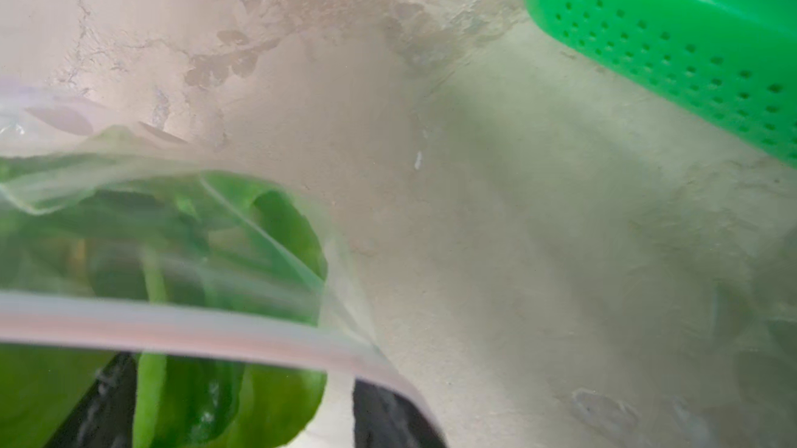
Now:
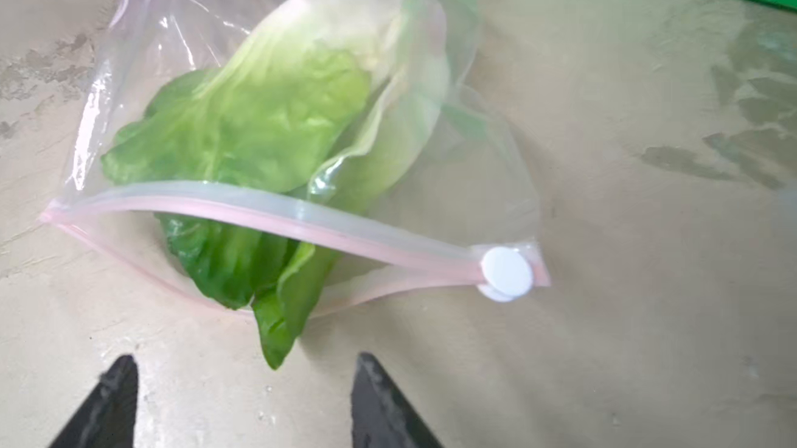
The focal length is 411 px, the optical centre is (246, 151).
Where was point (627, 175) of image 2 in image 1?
[535, 418]
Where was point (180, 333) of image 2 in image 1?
out of view
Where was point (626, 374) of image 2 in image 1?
out of view
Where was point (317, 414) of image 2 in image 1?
out of view
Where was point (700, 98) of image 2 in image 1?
[674, 329]
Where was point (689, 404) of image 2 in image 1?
out of view
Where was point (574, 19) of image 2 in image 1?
[544, 159]
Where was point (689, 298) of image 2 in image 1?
out of view
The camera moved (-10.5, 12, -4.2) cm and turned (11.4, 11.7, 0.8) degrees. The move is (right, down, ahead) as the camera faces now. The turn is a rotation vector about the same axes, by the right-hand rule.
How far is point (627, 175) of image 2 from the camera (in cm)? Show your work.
Match in image 1: (535, 418)
Lens distortion: small, but non-square pixels can throw off triangulation
Depth ≈ 20.3 cm
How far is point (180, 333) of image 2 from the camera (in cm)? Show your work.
Match in image 1: out of view, so can't triangulate
Depth ≈ 21.9 cm
